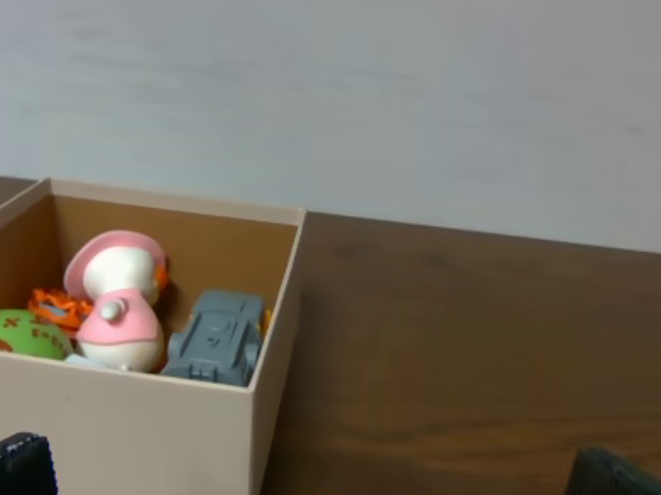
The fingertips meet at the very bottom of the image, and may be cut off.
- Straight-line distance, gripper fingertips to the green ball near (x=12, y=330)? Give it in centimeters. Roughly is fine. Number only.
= 25
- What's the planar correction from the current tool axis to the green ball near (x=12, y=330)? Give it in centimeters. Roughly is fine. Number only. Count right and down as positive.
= [-16, 7]
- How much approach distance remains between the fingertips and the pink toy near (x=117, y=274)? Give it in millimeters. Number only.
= 258
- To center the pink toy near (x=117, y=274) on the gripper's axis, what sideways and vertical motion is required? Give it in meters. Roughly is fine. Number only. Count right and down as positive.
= [-0.13, 0.07]
